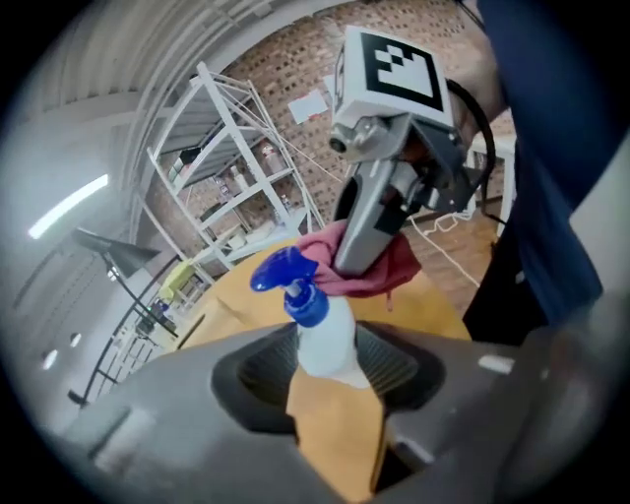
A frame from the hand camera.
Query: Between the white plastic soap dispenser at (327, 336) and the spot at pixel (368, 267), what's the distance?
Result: About 6.3 cm.
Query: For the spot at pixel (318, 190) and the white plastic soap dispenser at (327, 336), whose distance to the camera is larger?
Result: The spot at pixel (318, 190).
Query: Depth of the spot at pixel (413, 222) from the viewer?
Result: About 137.9 cm.
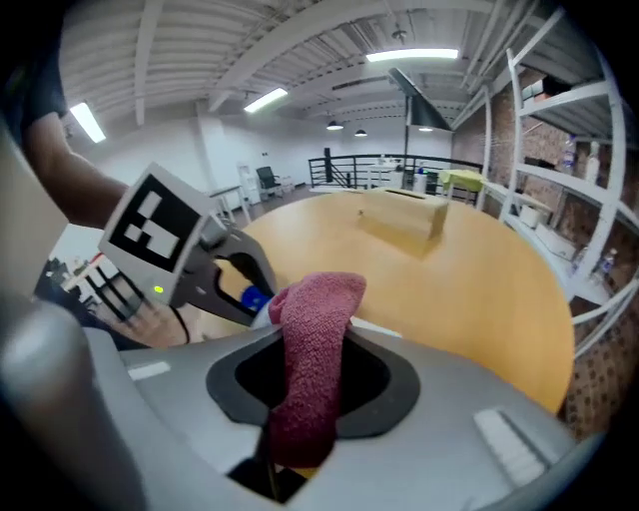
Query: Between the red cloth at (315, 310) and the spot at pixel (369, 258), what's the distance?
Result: About 23.4 cm.
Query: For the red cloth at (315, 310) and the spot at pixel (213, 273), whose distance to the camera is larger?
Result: The spot at pixel (213, 273).
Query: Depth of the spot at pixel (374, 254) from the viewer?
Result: About 30.6 cm.
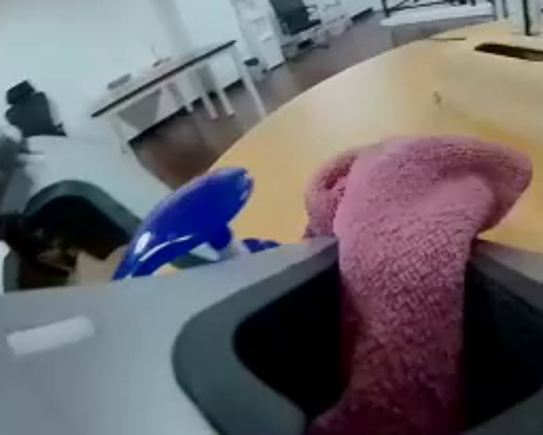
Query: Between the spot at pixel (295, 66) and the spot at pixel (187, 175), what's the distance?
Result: About 203.0 cm.
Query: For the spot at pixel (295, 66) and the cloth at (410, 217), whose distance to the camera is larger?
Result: The spot at pixel (295, 66).
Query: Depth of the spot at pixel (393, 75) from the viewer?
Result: About 58.0 cm.
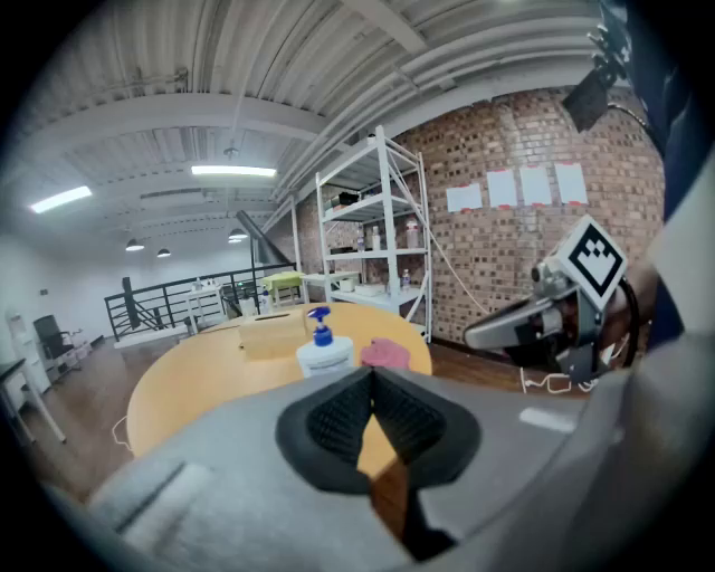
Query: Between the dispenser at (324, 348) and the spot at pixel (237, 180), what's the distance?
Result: About 400.9 cm.
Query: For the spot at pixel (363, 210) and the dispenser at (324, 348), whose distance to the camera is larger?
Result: The spot at pixel (363, 210).
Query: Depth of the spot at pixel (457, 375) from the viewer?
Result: About 114.7 cm.
